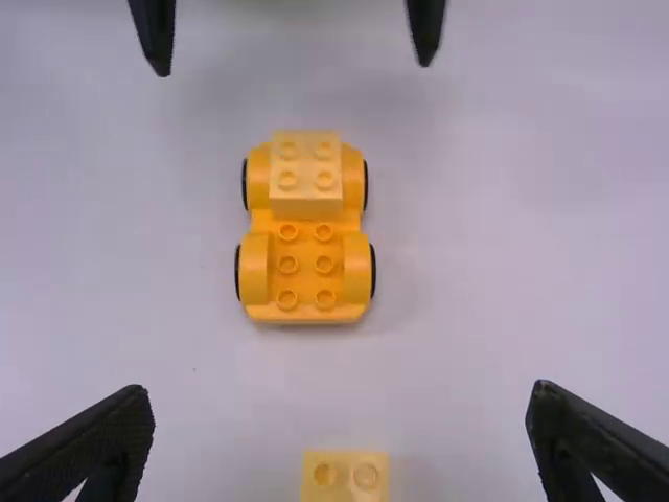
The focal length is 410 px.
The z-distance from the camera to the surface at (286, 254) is 18.1 centimeters.
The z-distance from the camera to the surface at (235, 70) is 26.1 centimeters.
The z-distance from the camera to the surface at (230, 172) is 22.7 centimeters.
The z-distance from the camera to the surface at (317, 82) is 26.1 centimeters.
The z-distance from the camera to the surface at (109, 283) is 19.4 centimeters.
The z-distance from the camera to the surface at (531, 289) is 20.6 centimeters.
